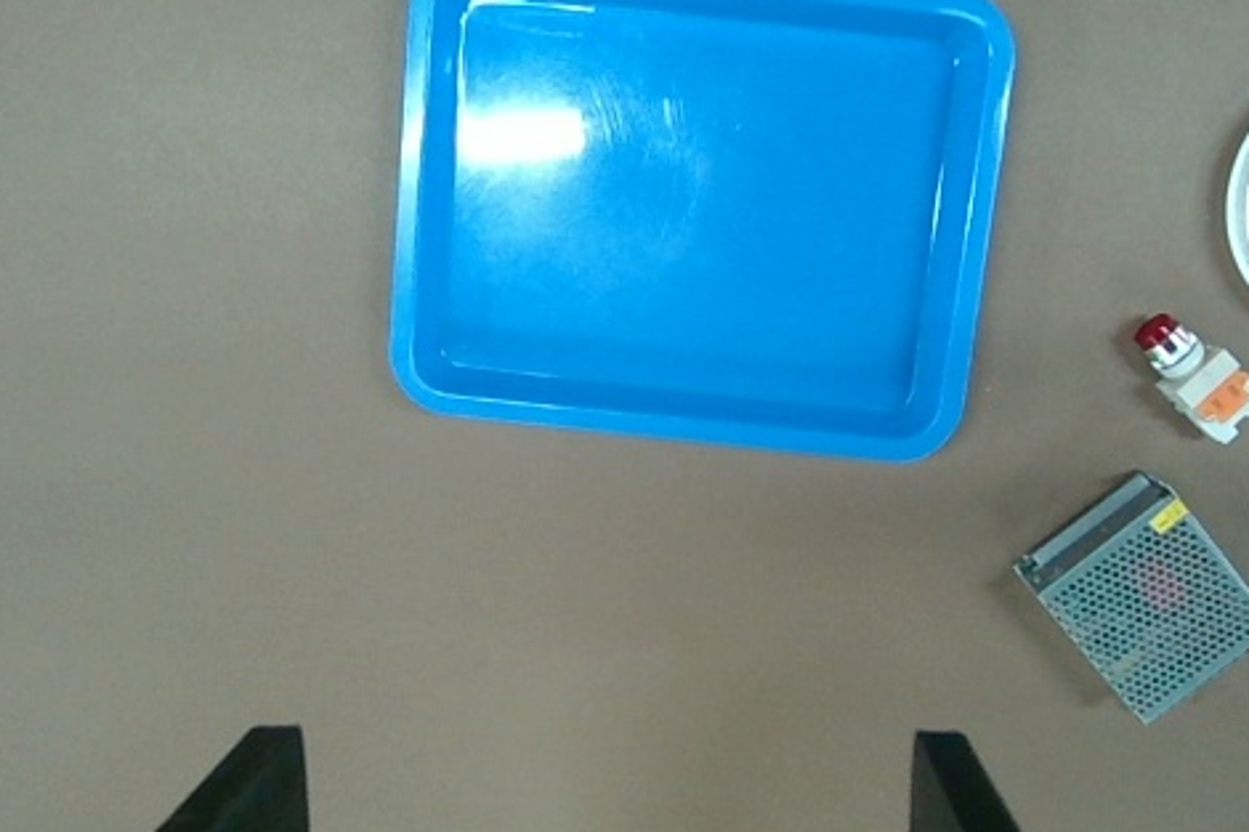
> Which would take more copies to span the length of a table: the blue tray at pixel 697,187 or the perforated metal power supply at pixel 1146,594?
the perforated metal power supply
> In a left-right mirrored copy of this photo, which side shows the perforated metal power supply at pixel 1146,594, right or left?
left
